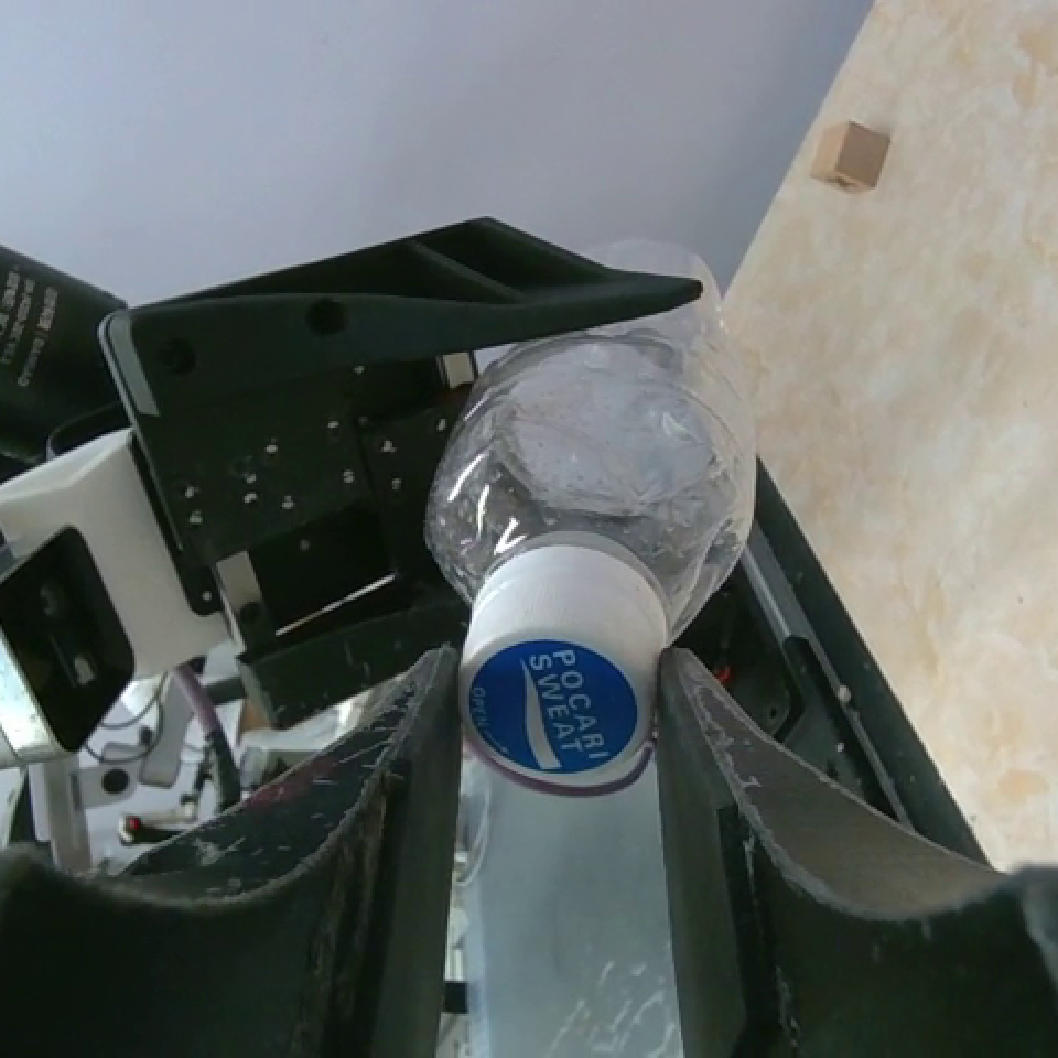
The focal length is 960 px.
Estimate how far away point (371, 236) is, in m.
0.73
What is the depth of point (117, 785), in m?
0.85
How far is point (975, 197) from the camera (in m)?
0.48
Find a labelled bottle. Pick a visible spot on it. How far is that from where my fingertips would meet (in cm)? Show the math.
Where the fingertips would meet: pixel (563, 667), depth: about 14.9 cm
Labelled bottle: pixel (598, 468), depth: about 16.6 cm
Forward = object depth - fingertip depth = 16.6 - 14.9 = 1.7 cm
Right of the fingertips: about 0.6 cm
Down from the fingertips: about -3.2 cm
Distance = sqrt(forward^2 + right^2 + down^2) = sqrt(1.7^2 + 0.6^2 + (-3.2)^2) = 3.7 cm
